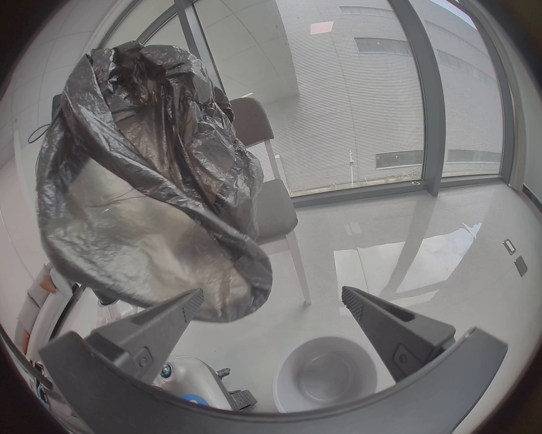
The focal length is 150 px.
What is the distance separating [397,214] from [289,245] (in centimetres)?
88.7

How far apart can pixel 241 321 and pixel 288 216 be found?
0.540 meters

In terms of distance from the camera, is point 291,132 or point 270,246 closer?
point 270,246

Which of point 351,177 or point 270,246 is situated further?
point 351,177

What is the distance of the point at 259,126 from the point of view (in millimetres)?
518

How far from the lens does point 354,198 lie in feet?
3.472

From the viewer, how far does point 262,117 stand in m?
0.505

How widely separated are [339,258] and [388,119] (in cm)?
101.2

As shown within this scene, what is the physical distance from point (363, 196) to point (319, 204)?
1.178 ft

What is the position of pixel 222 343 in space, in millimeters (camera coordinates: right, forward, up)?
(-209, 495, -538)

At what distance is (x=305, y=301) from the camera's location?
1.874 ft

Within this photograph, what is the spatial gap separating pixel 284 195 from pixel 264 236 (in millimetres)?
176

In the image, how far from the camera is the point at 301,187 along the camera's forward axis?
119.0cm

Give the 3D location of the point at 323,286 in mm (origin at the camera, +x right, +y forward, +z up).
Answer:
(237, 602, -308)

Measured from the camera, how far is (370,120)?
0.773m

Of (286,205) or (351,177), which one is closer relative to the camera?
(286,205)

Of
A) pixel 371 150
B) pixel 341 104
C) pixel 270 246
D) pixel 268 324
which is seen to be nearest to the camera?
pixel 270 246

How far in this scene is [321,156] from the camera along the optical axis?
1012mm

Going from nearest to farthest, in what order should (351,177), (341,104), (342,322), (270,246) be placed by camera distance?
(270,246)
(342,322)
(341,104)
(351,177)

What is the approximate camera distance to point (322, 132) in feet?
2.993

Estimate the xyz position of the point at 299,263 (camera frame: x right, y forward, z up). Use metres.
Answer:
(0.084, 0.418, -0.134)

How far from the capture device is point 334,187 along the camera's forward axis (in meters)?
1.122

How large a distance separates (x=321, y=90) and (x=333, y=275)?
1113 mm
